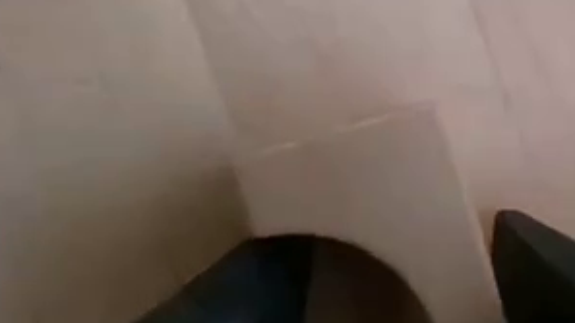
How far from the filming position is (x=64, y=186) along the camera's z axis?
4.27 inches

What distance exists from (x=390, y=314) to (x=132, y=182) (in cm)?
4.8

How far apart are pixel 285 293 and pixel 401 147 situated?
2.4cm

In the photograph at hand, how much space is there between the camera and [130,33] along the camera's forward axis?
10.7 centimetres

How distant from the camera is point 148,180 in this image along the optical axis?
108 mm

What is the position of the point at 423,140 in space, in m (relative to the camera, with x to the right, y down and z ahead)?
(0.018, -0.003, 0.082)

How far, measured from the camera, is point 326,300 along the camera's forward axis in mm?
104

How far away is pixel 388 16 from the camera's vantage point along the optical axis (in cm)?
10.5

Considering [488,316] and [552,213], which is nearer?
[488,316]

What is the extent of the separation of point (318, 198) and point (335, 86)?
1.18 inches

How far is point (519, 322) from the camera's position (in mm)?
96

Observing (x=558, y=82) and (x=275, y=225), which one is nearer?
(x=275, y=225)

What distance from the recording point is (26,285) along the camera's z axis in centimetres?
11.0

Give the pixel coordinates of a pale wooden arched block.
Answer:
(357, 234)

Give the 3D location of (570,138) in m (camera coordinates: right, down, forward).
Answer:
(0.049, -0.004, 0.106)

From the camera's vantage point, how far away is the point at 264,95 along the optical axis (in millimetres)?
107

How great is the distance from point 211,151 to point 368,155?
0.035 meters
